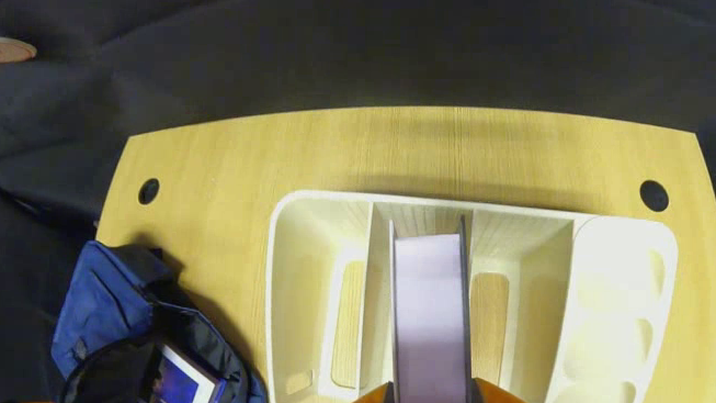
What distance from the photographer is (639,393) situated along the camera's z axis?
183 millimetres

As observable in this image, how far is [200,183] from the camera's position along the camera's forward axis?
549 mm

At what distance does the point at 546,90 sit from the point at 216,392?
62.3 cm

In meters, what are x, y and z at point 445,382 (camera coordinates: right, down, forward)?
(0.032, 0.081, 0.119)

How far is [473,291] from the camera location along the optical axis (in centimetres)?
39.2

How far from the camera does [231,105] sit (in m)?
0.507

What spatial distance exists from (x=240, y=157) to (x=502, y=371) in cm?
51.4

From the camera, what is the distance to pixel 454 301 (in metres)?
0.130

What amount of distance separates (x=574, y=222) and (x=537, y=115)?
11.72 inches

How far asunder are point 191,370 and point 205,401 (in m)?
0.052

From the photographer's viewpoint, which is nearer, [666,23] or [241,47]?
[666,23]

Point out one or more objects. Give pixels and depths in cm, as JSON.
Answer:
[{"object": "bookshelf", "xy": [626, 316], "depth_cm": 20.7}]

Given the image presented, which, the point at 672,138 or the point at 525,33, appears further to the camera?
the point at 672,138

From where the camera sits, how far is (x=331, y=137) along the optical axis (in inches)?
20.43

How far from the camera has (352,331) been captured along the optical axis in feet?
1.341

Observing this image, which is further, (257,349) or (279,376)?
(257,349)

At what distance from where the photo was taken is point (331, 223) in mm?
345

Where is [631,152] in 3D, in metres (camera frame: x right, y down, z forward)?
(0.400, -0.099, 0.407)
